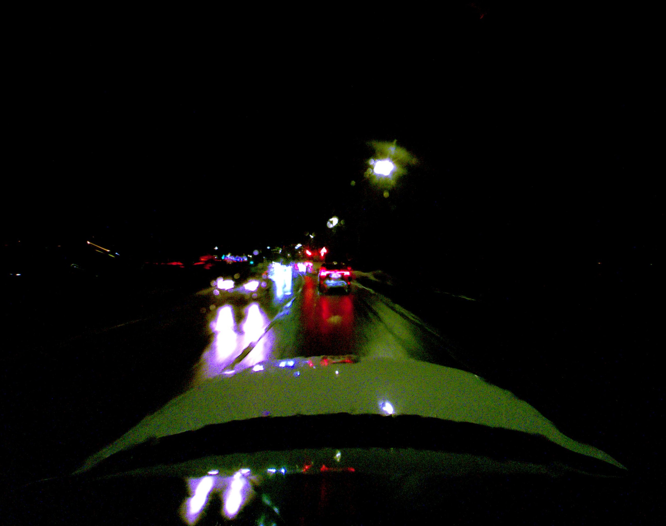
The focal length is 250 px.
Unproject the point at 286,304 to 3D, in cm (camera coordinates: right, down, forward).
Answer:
(-185, 156, 909)

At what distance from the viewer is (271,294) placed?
12203 mm

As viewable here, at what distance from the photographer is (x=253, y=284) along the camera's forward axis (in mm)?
11599

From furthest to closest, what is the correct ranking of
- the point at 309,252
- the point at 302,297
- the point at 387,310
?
the point at 309,252 > the point at 302,297 > the point at 387,310

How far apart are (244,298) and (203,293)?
87.1 inches

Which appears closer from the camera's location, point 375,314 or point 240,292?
point 375,314

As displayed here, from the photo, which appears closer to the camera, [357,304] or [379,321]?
[379,321]

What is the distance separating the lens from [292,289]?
1510 centimetres

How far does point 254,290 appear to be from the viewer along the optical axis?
11.4m

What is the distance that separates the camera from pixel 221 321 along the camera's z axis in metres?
6.67

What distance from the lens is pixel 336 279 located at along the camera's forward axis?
1250 centimetres

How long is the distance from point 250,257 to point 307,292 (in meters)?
13.2

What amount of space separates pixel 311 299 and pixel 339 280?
259cm

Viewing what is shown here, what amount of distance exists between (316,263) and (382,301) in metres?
23.6

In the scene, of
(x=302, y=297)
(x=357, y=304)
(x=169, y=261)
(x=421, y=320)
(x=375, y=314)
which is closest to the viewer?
(x=421, y=320)

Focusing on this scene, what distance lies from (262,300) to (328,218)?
28.3 metres

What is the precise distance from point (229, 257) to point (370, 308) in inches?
1448

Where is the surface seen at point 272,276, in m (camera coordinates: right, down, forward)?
(-3.43, 0.76, 13.03)

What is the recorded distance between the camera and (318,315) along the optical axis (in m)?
7.15

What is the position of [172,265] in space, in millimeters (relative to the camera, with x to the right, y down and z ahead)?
(-12776, 295, 19265)

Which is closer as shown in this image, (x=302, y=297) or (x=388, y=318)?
(x=388, y=318)

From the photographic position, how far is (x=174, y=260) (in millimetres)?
19659

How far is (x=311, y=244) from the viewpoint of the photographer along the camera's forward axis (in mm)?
59624
